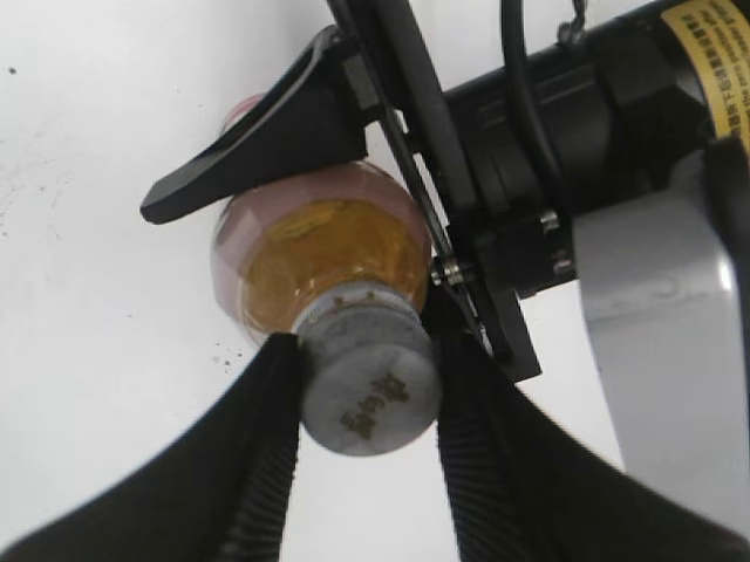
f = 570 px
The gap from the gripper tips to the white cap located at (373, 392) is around 10 mm.
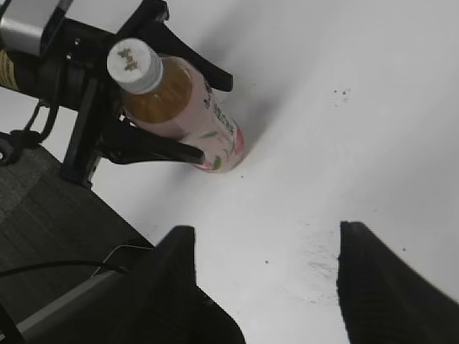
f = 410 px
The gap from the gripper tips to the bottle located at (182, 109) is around 188 mm.
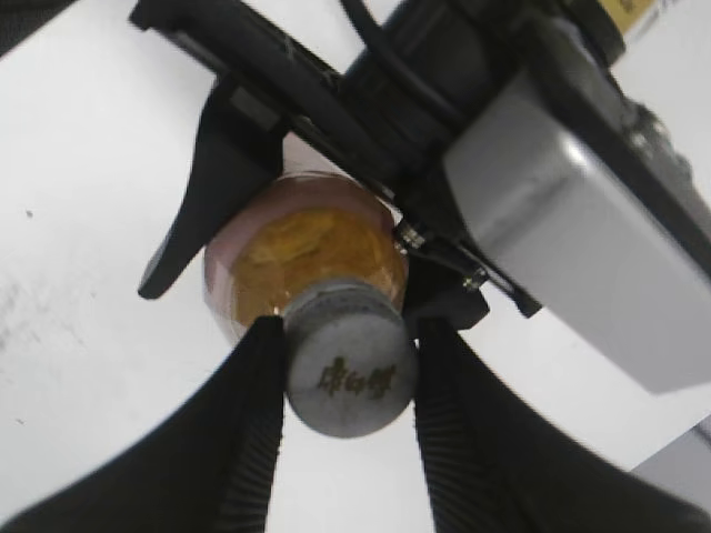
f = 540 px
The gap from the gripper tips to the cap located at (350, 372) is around 6 mm.
